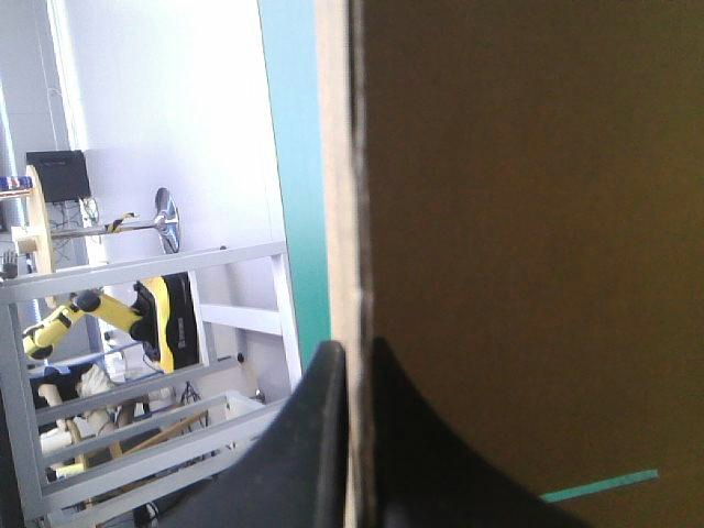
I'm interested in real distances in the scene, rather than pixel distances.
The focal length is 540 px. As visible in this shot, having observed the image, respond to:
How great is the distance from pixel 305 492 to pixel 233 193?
2633 millimetres

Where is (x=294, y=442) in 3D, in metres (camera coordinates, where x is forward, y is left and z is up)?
(0.078, 0.008, -0.029)

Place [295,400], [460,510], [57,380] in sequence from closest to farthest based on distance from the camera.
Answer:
1. [460,510]
2. [295,400]
3. [57,380]

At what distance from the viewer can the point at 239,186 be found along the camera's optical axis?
2.581 metres

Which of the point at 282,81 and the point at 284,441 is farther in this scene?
the point at 282,81

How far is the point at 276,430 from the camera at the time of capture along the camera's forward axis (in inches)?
3.20

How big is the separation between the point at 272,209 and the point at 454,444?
2.325m

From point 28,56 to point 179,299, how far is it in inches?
93.86

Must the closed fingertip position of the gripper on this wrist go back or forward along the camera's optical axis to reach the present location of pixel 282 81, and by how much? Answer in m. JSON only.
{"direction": "forward", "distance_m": 0.369}

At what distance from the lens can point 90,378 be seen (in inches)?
118.51

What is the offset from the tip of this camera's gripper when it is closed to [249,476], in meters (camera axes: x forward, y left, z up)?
(-0.051, 0.014, 0.001)

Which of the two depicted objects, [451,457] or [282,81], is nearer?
[451,457]

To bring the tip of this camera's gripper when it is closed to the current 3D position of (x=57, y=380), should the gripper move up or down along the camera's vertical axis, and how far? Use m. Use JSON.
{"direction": "down", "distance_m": 0.734}

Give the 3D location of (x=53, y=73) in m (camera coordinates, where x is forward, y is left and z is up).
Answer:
(3.899, 2.086, 1.164)

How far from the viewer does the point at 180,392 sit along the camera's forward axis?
9.981ft

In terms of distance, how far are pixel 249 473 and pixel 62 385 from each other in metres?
3.329

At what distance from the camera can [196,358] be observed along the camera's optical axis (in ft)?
8.921

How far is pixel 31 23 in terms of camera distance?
381.2cm

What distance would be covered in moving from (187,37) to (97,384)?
75.50 inches

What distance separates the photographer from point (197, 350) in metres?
2.719

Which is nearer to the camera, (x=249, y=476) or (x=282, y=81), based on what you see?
(x=249, y=476)

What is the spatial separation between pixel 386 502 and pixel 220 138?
2727 mm

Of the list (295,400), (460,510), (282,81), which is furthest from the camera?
(282,81)

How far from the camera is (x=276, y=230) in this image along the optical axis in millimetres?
2357

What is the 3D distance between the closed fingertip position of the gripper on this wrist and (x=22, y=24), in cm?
453.8

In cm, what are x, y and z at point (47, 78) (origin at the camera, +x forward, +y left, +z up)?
(387.8, 211.3, 111.8)

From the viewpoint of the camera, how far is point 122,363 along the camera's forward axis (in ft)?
10.477
